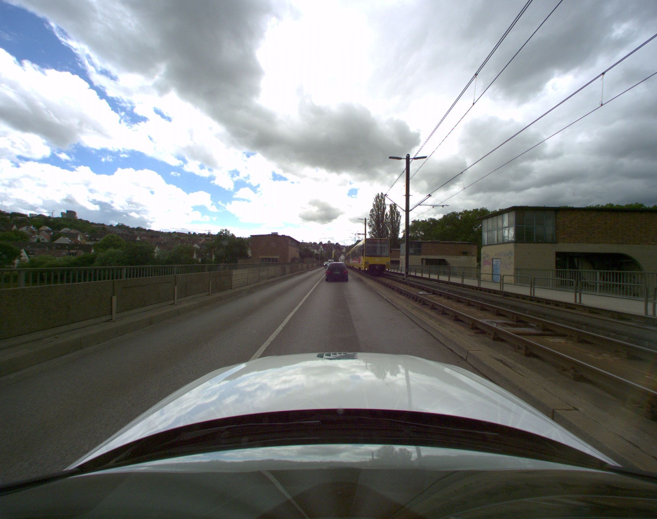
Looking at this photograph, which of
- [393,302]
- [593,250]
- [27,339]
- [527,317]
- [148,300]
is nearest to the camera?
[27,339]

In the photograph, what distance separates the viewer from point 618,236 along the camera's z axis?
54.8ft

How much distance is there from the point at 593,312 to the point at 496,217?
13.8 m

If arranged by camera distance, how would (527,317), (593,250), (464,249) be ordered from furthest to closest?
(464,249), (593,250), (527,317)

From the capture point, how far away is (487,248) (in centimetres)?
2014

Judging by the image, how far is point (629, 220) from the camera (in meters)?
16.7

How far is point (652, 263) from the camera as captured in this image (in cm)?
1660

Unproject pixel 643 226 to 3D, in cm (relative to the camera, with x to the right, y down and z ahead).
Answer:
(2181, -228, 1666)

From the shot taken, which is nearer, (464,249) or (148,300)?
(148,300)

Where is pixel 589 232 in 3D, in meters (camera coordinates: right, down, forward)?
(18.09, -1.82, 16.77)

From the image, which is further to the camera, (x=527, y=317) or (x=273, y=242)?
(x=273, y=242)

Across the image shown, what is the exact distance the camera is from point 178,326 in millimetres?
6159

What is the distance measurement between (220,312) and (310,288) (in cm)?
698

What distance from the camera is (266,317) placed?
22.9ft

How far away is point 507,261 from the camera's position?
58.0 ft

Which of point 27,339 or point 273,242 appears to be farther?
point 273,242

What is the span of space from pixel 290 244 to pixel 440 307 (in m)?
72.6

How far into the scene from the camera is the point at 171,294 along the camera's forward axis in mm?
7637

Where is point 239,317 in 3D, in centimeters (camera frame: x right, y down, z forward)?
(-252, 162, 705)

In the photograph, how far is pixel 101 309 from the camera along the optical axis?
5.39 m

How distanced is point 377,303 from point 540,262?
15.1 meters

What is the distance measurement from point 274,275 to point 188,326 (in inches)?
540

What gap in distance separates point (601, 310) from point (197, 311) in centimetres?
1217
